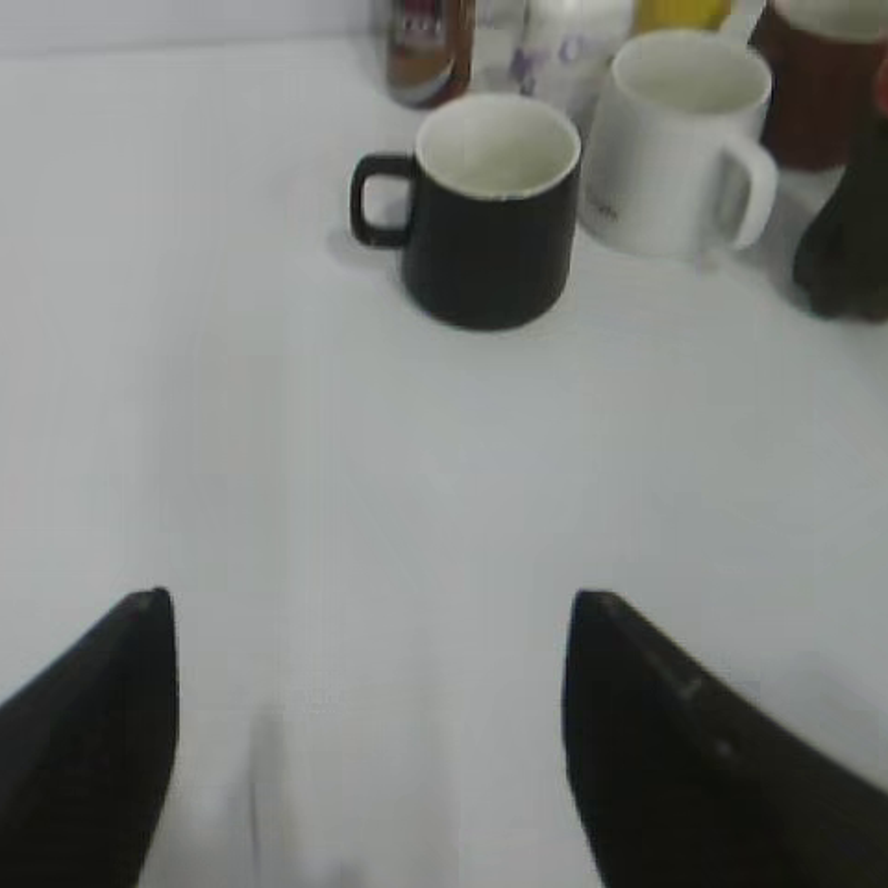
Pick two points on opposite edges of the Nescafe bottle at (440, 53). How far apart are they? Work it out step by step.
Physical span ≈ 5.3 cm
Edge pixels: (387, 53), (470, 53)
Span in the image = 470 − 387 = 83 px
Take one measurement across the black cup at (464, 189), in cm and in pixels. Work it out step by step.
Physical span ≈ 11.5 cm
Edge pixels: (454, 323), (471, 98)
Span in the image = √((471 − 454)² + (323 − 98)²) = 226 px
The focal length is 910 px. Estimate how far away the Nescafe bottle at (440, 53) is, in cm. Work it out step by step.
Distance from the camera = focal length × physical span ÷ span in the image = 910 × 5.3 ÷ 83 = 58.1 cm
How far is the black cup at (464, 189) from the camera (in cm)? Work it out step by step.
Distance from the camera = focal length × physical span ÷ span in the image = 910 × 11.5 ÷ 226 = 46.3 cm
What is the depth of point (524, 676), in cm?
35.5
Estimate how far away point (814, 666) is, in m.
0.354
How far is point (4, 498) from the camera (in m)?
0.417
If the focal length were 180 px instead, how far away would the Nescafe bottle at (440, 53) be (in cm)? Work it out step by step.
Distance from the camera = focal length × physical span ÷ span in the image = 180 × 5.3 ÷ 83 = 11.5 cm
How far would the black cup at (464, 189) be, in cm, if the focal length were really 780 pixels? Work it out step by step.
Distance from the camera = focal length × physical span ÷ span in the image = 780 × 11.5 ÷ 226 = 39.7 cm
